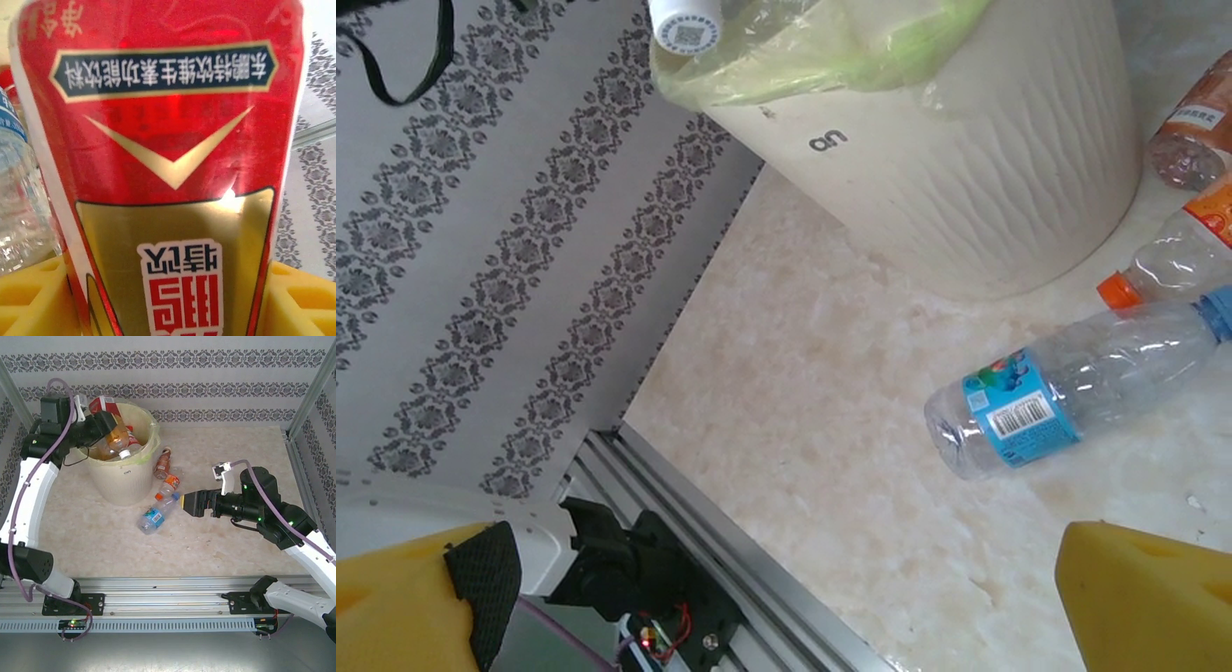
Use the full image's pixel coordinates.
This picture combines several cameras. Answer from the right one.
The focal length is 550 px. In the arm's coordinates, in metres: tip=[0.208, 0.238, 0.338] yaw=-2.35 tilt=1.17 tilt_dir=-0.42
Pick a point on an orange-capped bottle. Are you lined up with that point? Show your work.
Orange-capped bottle: at (1163, 266)
Going straight down, the gripper lands at: (1164, 656)
Offset right in the picture ~ 0.080 m
Offset up in the picture ~ 0.211 m
Picture right, in the arm's axes = (cos(yaw), sin(yaw)) = (cos(-2.35), sin(-2.35)) = (-0.703, -0.711)
Picture up, in the arm's axes = (-sin(yaw), cos(yaw)) = (0.711, -0.703)
Move = offset right * picture right + offset up * picture up = 0.080 * (-0.703, -0.711) + 0.211 * (0.711, -0.703) = (0.094, -0.205) m
Target = tip + move = (0.208, 0.238) + (0.094, -0.205) = (0.302, 0.033) m
Length of the move = sqrt(0.094**2 + (-0.205)**2) = 0.226 m
Lined up (within 0.02 m)? 0.226 >= 0.02, so no
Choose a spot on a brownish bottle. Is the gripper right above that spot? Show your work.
Brownish bottle: at (1193, 134)
Going straight down, the gripper lands at: (1164, 656)
Offset right in the picture ~ 0.126 m
Offset up in the picture ~ 0.281 m
Picture right, in the arm's axes = (cos(yaw), sin(yaw)) = (cos(-2.35), sin(-2.35)) = (-0.703, -0.711)
Picture up, in the arm's axes = (-sin(yaw), cos(yaw)) = (0.711, -0.703)
Move = offset right * picture right + offset up * picture up = 0.126 * (-0.703, -0.711) + 0.281 * (0.711, -0.703) = (0.111, -0.287) m
Target = tip + move = (0.208, 0.238) + (0.111, -0.287) = (0.319, -0.049) m
Length of the move = sqrt(0.111**2 + (-0.287)**2) = 0.308 m
Lined up (within 0.02 m)? 0.308 >= 0.02, so no
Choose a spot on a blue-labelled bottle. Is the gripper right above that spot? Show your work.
Blue-labelled bottle: at (1064, 393)
Going straight down, the gripper lands at: (1164, 656)
Offset right in the picture ~ 0.004 m
Offset up in the picture ~ 0.136 m
Picture right, in the arm's axes = (cos(yaw), sin(yaw)) = (cos(-2.35), sin(-2.35)) = (-0.703, -0.711)
Picture up, in the arm's axes = (-sin(yaw), cos(yaw)) = (0.711, -0.703)
Move = offset right * picture right + offset up * picture up = 0.004 * (-0.703, -0.711) + 0.136 * (0.711, -0.703) = (0.094, -0.098) m
Target = tip + move = (0.208, 0.238) + (0.094, -0.098) = (0.302, 0.140) m
Length of the move = sqrt(0.094**2 + (-0.098)**2) = 0.136 m
Lined up (within 0.02 m)? 0.136 >= 0.02, so no
